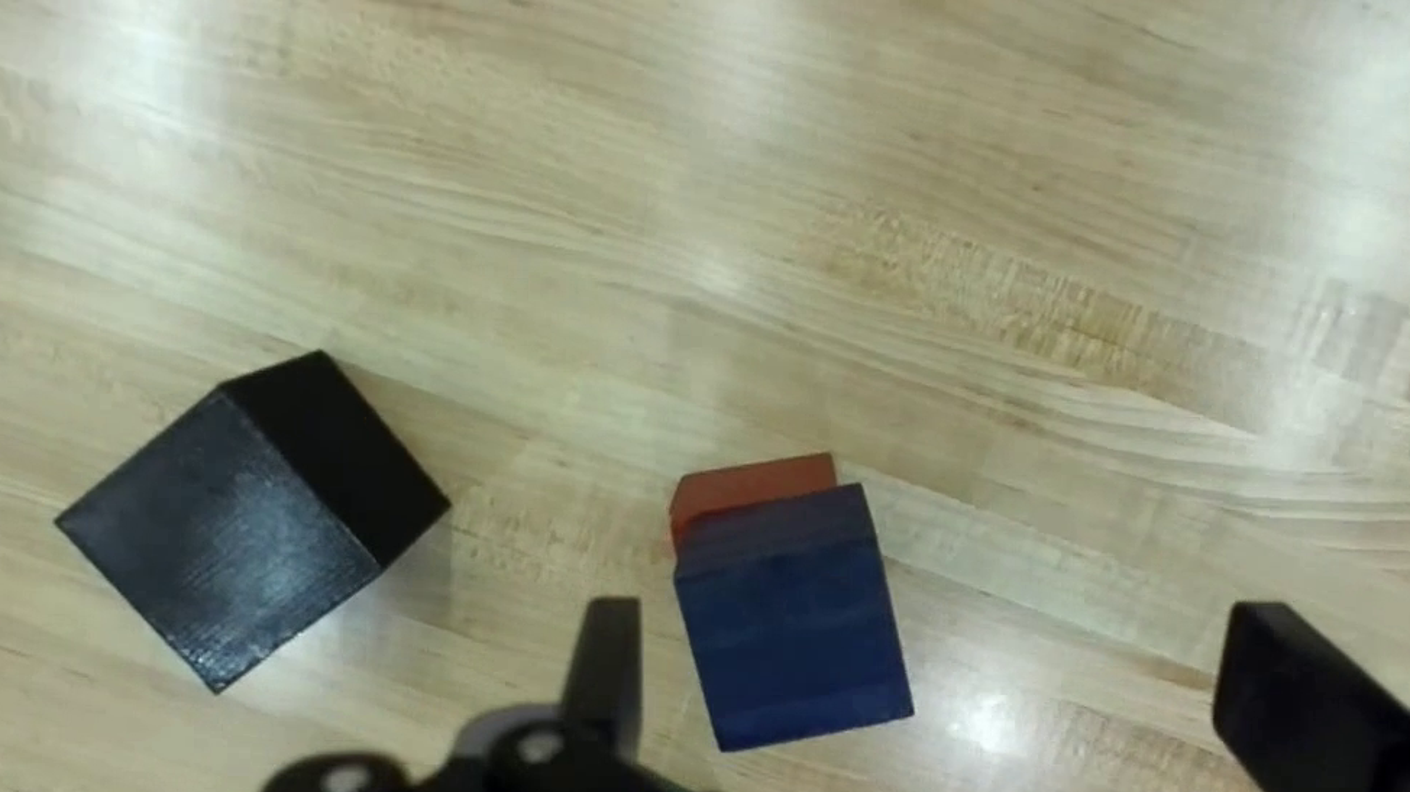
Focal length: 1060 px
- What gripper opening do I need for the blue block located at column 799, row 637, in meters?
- approximately 0.050 m
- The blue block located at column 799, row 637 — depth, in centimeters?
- approximately 25.8 cm
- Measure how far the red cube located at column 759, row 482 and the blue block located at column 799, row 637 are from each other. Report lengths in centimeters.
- approximately 8.5 cm
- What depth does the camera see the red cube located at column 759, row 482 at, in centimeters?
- approximately 33.2 cm
